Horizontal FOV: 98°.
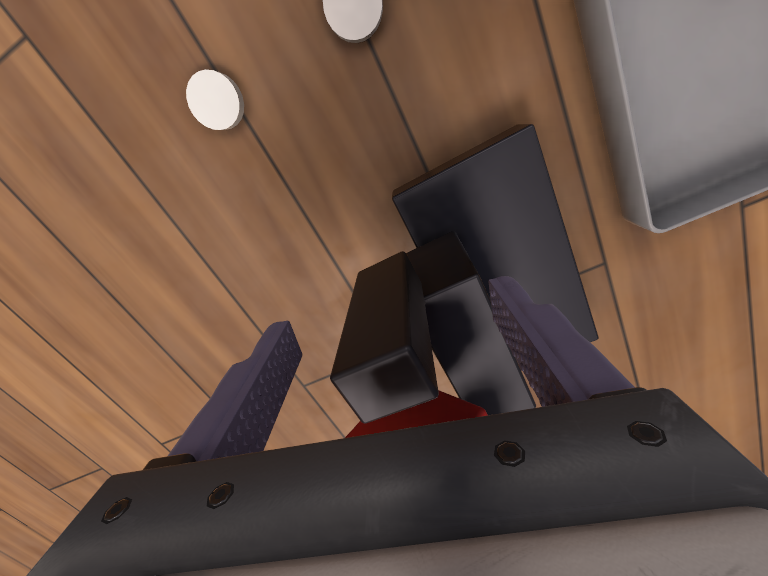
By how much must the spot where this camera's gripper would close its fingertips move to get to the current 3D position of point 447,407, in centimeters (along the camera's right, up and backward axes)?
(2.5, -3.8, 0.5)

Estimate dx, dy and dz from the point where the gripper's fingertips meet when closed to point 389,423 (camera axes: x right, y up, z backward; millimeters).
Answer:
(0, -49, -4)

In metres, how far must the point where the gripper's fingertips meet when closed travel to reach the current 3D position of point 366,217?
0.136

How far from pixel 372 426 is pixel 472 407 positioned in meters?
0.049

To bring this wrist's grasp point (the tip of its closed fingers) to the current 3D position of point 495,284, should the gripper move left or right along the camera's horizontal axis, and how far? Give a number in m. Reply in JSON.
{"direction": "right", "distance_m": 0.043}

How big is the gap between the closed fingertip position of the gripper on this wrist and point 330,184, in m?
0.147

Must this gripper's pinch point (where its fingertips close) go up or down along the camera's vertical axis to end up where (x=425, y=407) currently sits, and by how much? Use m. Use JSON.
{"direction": "down", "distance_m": 0.041}

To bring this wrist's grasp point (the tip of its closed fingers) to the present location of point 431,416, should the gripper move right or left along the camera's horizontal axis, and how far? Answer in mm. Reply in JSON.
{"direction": "right", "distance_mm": 18}

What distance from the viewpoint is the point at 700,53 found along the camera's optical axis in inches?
8.30

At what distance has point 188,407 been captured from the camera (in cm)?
36.4

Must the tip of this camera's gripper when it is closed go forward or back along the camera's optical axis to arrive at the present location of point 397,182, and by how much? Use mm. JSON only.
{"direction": "forward", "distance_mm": 103}

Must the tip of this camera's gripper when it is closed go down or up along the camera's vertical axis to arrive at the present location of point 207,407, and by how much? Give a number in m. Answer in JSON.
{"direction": "down", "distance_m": 0.023}

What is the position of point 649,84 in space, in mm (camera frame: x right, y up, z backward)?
(173, 133, -219)

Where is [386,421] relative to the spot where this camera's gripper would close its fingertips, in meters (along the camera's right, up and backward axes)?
(-0.002, -0.049, -0.006)

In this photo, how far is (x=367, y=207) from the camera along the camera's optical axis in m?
0.264

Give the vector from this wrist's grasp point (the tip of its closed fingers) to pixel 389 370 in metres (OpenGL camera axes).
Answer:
(-0.001, -0.012, 0.045)

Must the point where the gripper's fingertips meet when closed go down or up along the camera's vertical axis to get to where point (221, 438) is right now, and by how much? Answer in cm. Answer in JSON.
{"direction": "down", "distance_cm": 2.7}

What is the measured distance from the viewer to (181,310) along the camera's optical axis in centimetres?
31.1
